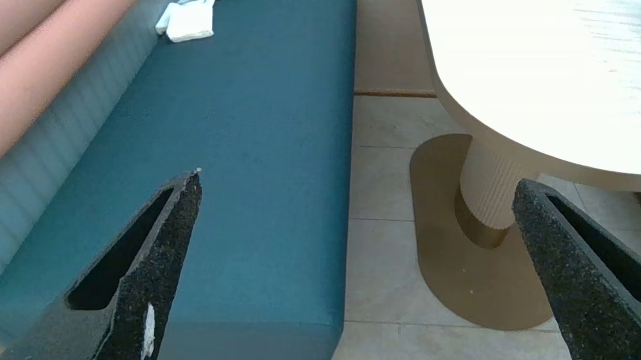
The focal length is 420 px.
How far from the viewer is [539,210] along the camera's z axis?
0.374 feet

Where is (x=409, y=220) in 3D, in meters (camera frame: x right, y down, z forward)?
(0.257, 0.118, 1.204)

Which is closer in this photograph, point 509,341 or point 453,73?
point 453,73

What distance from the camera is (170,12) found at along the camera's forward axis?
44.30 inches

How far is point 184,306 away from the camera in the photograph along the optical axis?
558mm

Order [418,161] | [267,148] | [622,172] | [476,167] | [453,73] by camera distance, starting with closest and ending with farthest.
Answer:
[622,172]
[453,73]
[267,148]
[476,167]
[418,161]

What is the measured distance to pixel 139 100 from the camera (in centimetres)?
89.5

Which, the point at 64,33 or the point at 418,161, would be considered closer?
the point at 64,33

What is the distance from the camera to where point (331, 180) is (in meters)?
0.728

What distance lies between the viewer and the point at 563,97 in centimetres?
41.0

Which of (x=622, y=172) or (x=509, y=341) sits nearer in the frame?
(x=622, y=172)

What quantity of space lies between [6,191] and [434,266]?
927 mm

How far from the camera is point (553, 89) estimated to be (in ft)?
1.374

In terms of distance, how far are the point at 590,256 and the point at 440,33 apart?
458 millimetres

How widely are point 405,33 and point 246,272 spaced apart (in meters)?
1.116

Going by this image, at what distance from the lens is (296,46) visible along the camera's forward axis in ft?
3.364

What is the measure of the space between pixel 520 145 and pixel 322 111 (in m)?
0.526

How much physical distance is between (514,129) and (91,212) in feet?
2.079

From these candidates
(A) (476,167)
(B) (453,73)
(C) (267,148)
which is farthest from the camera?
(A) (476,167)

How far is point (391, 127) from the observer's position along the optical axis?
148.3cm

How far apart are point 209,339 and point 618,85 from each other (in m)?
0.594

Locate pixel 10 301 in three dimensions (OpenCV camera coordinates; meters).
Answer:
(-0.428, 0.168, 0.562)

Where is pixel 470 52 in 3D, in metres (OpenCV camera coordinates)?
(0.166, -0.141, 0.470)
